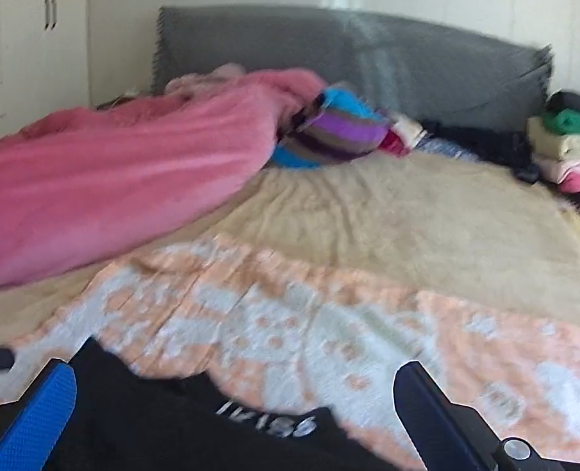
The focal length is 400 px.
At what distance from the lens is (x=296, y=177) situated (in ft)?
3.603

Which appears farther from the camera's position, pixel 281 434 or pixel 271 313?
pixel 271 313

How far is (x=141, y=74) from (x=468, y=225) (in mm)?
2260

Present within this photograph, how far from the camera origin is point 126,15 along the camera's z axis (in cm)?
217.4

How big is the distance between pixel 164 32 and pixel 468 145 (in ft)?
5.694

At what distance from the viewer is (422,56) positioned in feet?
5.649

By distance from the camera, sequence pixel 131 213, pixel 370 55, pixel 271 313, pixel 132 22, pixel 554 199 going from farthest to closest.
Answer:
pixel 132 22 > pixel 370 55 > pixel 554 199 > pixel 131 213 > pixel 271 313

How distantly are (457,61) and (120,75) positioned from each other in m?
2.116

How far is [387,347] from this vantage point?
480mm

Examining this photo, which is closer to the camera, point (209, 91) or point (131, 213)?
point (131, 213)

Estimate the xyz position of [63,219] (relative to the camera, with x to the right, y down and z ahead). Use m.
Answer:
(-0.357, -0.029, 0.549)

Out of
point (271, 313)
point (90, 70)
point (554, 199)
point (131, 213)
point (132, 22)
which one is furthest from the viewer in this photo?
point (90, 70)

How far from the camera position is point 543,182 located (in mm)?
1407

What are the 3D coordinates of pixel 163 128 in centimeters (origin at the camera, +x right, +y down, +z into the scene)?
(-26.6, -23.3, 79.1)

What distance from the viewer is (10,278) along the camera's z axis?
0.497 metres

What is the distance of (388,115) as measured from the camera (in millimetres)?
1520

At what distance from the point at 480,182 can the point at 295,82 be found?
78.1 centimetres

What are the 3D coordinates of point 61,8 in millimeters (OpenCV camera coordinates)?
(-1455, -1565, 1987)

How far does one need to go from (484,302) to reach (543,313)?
127 mm

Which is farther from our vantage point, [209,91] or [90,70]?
[90,70]

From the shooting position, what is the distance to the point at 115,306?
0.499 meters

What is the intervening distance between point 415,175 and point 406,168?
7.0 cm

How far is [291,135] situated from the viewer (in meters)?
1.107
